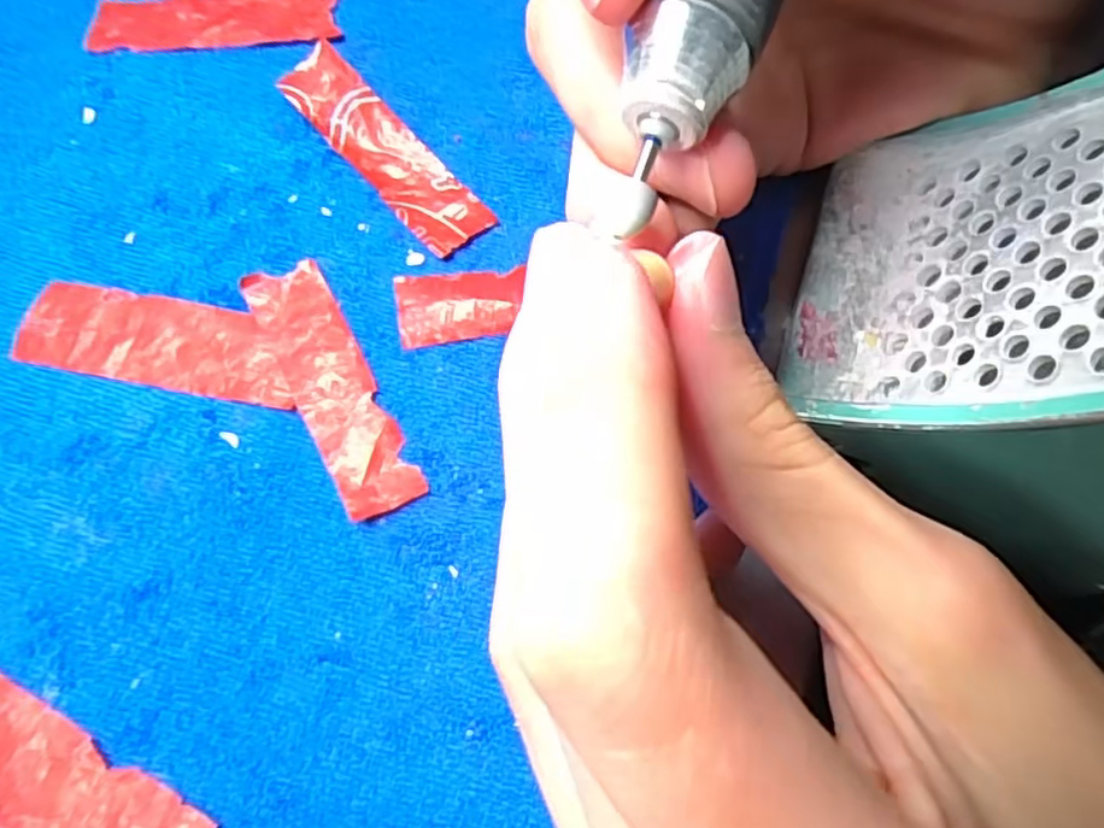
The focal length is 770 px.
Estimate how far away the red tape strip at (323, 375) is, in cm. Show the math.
Edges: (276, 276), (394, 512)
Real size: about 5.4 cm
Size in the image = sqrt((394 - 276)^2 + (512 - 276)^2) = 264 px
Distance from the camera = focal length * real size / size in the image = 770 * 5.4 / 264 = 15.8 cm
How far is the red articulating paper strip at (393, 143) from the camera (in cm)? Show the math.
Edges: (300, 63), (470, 243)
Real size: about 5.6 cm
Size in the image = sqrt((470 - 300)^2 + (243 - 63)^2) = 248 px
Distance from the camera = focal length * real size / size in the image = 770 * 5.6 / 248 = 17.4 cm
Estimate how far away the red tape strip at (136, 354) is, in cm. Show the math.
Edges: (14, 340), (290, 391)
Real size: about 5.8 cm
Size in the image = sqrt((290 - 14)^2 + (391 - 340)^2) = 281 px
Distance from the camera = focal length * real size / size in the image = 770 * 5.8 / 281 = 15.9 cm
